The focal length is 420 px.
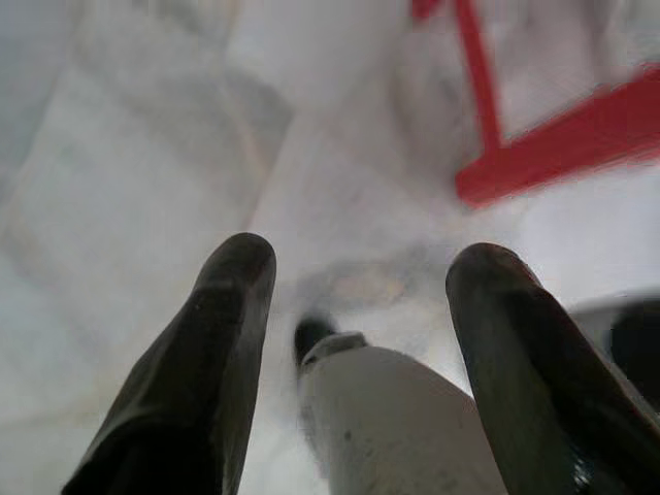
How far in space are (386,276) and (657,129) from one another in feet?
1.257

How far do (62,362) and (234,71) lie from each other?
0.498 meters

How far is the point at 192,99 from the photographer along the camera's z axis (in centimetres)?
60.0

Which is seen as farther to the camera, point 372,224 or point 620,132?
point 372,224

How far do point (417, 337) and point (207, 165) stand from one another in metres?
0.408

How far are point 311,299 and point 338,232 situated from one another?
10.8cm

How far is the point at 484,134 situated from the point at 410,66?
178 mm

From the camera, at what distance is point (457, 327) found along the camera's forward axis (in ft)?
0.328

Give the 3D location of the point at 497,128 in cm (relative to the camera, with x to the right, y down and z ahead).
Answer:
(20.2, -14.7, 50.3)

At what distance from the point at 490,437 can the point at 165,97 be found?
0.635m

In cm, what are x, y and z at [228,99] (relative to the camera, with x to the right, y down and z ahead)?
(-14.9, -21.8, 60.4)

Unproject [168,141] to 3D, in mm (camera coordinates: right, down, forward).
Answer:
(-235, -155, 601)

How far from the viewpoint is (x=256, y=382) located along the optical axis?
3.70 inches

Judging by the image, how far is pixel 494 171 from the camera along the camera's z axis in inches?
20.89

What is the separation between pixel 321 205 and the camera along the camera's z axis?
0.623 metres

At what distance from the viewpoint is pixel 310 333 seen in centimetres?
61.1

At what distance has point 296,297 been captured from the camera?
62.7cm

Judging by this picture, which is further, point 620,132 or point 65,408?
point 65,408

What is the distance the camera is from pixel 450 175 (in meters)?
0.634

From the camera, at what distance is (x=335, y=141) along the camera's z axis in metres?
0.618
